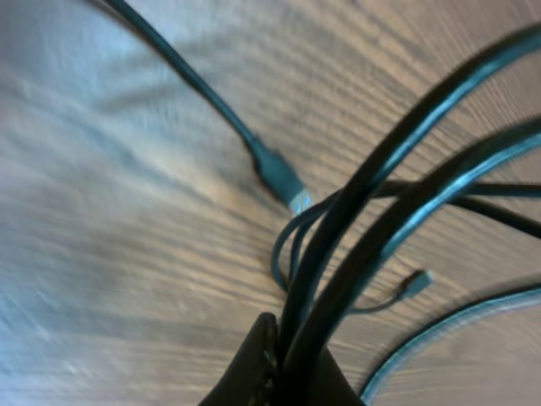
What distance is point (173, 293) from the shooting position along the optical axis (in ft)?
0.548

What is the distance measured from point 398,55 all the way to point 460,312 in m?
0.262

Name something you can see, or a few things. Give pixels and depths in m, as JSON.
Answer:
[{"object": "smaller plug", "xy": [419, 280], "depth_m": 0.284}]

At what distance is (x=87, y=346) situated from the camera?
0.497 feet

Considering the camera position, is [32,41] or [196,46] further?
[196,46]

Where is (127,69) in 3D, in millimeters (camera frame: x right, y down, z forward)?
(-51, -48, 134)

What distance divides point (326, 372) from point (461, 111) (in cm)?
25.6

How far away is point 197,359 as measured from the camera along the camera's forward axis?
7.25 inches

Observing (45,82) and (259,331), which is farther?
(45,82)

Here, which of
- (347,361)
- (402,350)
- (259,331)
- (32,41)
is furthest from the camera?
(402,350)

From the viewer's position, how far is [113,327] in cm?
15.6

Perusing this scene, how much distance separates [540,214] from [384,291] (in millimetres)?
276

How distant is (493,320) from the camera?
40.2cm

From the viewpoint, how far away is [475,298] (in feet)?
1.171

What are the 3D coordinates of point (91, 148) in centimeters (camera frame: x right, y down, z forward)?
(-6.4, -2.0, 13.4)

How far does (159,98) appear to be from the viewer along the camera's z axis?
0.468 ft

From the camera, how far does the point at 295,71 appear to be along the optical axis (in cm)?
17.3

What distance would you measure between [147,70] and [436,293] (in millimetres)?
285
